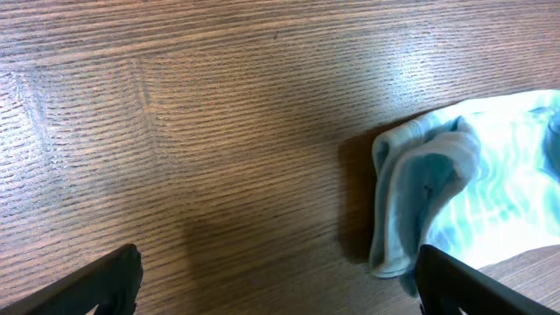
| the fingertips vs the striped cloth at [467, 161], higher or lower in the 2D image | lower |
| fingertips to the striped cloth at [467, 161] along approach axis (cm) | 4 |
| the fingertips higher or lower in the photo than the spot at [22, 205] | lower |
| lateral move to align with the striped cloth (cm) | 8 to the right |
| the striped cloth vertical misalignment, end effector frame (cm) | 2 up |
